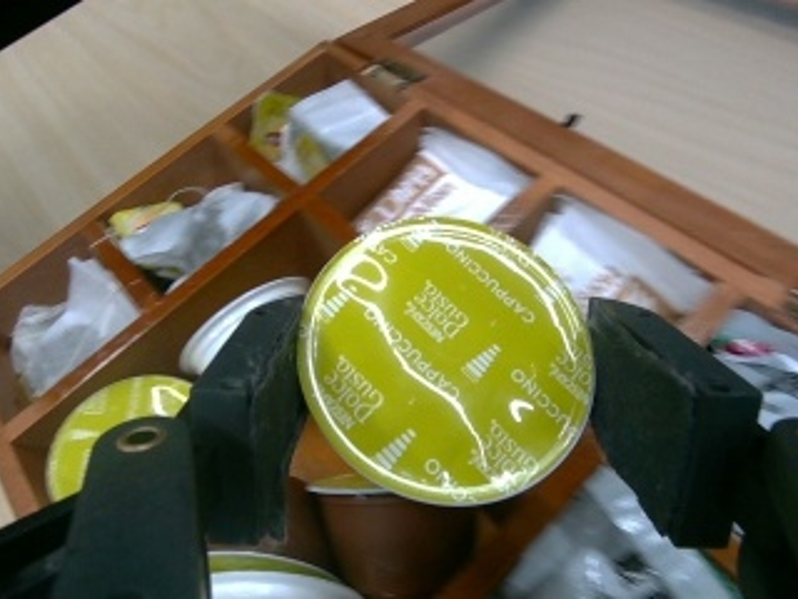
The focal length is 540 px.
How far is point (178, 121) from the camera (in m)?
0.313
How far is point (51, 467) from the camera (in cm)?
16.4
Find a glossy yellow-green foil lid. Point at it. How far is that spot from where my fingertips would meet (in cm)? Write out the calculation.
Where the fingertips would meet: pixel (441, 330), depth ≈ 11.2 cm
Glossy yellow-green foil lid: pixel (447, 358), depth ≈ 8.4 cm
Ahead = object depth − fingertip depth = 8.4 − 11.2 = -2.8 cm
Right of the fingertips ≈ -0.1 cm
Down from the fingertips ≈ 0.3 cm
Total distance = √(ahead² + right² + down²) = √((-2.8)² + (-0.1)² + 0.3²) = 2.8 cm
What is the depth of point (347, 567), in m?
0.139
